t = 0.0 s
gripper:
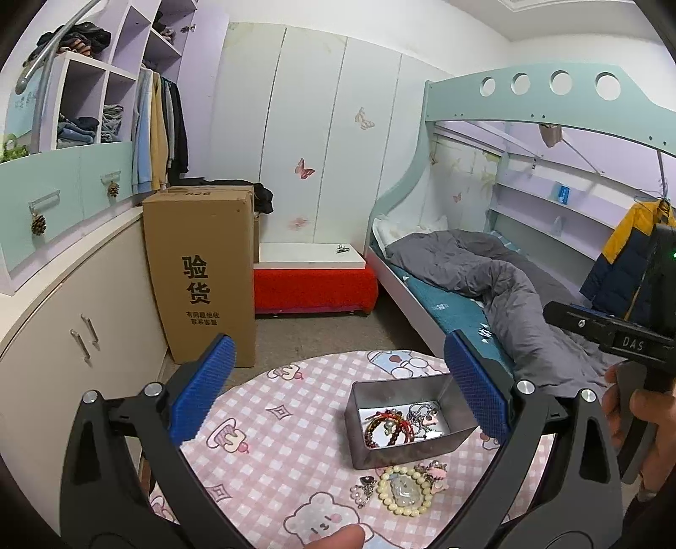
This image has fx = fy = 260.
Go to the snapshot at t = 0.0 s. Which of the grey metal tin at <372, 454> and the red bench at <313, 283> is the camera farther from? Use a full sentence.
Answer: Given the grey metal tin at <372, 454> and the red bench at <313, 283>, the farther one from the lens is the red bench.
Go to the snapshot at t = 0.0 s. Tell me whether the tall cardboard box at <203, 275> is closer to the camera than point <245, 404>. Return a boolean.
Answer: False
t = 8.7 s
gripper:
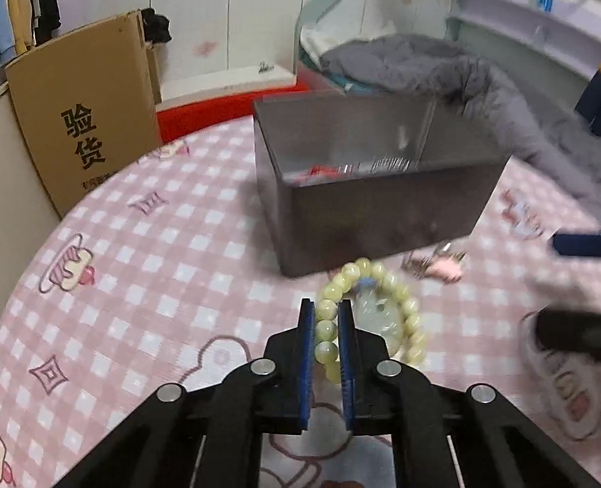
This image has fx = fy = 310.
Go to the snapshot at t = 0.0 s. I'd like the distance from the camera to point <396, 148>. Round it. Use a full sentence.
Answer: Looking through the camera, point <396, 148> is about 1.63 m away.
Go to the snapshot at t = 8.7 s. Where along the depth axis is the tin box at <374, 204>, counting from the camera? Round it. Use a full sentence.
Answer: In camera coordinates, the tin box at <374, 204> has a depth of 0.14 m.
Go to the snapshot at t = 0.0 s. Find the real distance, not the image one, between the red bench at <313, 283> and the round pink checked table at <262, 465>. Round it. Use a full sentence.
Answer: distance from the red bench at <313, 283> to the round pink checked table at <262, 465> is roughly 1.26 m
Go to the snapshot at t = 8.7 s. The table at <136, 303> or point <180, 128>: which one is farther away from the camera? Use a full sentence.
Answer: Comparing how far the table at <136, 303> and point <180, 128> are from the camera, the farther is point <180, 128>.
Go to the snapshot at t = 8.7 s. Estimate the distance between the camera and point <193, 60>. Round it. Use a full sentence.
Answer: Point <193, 60> is at a depth of 1.28 m.
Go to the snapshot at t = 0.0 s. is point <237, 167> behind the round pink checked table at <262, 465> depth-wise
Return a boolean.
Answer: True
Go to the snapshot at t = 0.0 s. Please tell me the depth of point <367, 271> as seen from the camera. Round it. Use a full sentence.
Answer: Seen from the camera, point <367, 271> lies at a depth of 1.57 m.
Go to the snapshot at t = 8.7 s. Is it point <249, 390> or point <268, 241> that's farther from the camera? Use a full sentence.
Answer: Between point <249, 390> and point <268, 241>, the one lying at greater depth is point <268, 241>.
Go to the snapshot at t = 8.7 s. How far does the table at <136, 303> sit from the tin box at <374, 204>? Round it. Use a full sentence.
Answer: The 3D distance between the tin box at <374, 204> and the table at <136, 303> comes to 0.14 m.
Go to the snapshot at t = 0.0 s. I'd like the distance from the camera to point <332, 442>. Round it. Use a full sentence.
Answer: Point <332, 442> lies at roughly 0.26 m from the camera.
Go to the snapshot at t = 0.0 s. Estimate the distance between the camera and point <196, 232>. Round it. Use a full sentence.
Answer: Point <196, 232> sits 0.85 m from the camera.
